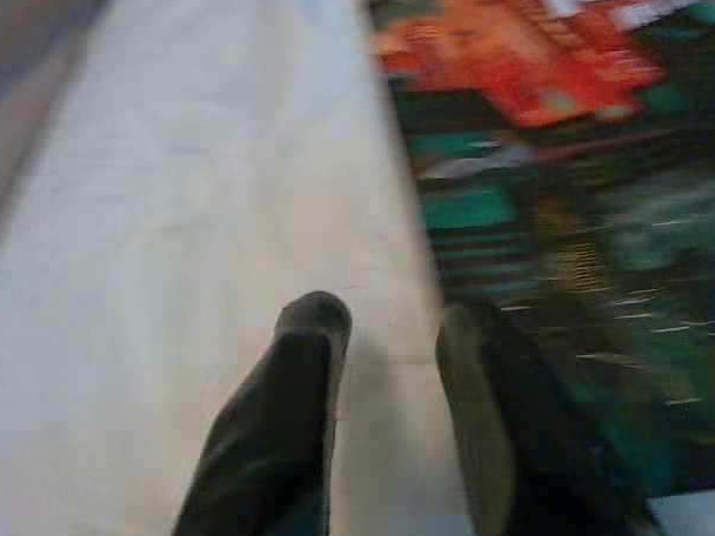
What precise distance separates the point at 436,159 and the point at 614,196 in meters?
0.050

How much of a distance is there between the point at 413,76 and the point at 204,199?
85 mm

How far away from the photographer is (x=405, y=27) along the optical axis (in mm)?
172

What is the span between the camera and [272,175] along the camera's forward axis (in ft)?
0.541

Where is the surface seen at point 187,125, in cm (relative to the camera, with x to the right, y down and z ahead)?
(-7.0, -5.8, 19.5)

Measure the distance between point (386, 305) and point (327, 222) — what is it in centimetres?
3.5

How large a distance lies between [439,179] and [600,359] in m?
0.065

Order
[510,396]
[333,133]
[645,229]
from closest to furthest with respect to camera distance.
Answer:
[510,396]
[645,229]
[333,133]

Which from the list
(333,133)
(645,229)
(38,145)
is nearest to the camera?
(645,229)

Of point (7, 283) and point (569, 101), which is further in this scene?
point (7, 283)

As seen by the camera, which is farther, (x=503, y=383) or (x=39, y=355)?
(x=39, y=355)

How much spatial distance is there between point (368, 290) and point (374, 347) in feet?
0.053

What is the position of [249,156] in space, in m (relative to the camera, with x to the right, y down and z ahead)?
(-0.039, -0.040, 0.173)

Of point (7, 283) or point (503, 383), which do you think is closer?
point (503, 383)

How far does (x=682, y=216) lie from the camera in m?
0.117

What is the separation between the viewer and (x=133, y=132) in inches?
8.22

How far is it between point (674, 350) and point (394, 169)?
0.086 metres

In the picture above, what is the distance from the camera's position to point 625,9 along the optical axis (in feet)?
0.489

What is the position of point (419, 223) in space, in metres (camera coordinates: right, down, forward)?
(0.018, -0.013, 0.140)

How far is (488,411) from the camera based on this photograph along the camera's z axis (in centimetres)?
6.6

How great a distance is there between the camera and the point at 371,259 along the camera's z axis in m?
0.136

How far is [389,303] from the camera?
128 millimetres

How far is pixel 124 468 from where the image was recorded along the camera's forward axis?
0.136 metres
